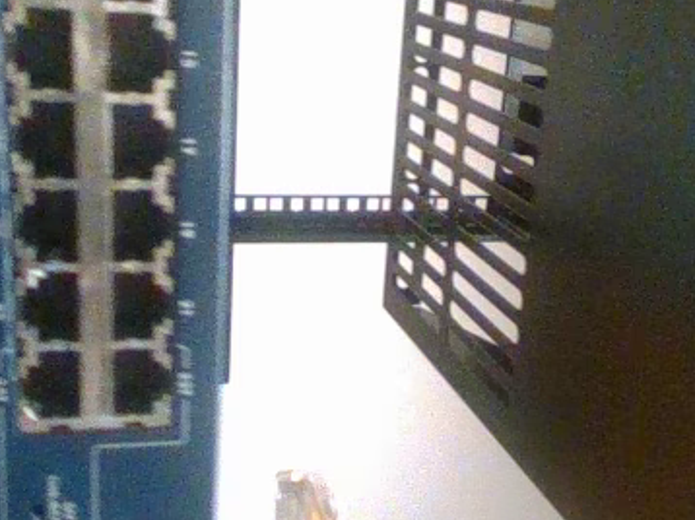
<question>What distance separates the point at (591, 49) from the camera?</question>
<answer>About 414 millimetres from the camera.</answer>
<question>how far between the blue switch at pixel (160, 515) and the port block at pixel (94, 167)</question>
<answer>Looks like 65 millimetres.</answer>
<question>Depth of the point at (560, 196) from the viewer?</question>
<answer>It's about 437 millimetres away.</answer>
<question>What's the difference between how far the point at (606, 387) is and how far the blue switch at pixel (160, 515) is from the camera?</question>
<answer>Close to 182 millimetres.</answer>
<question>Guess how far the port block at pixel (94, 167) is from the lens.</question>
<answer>I'd estimate 193 millimetres.</answer>
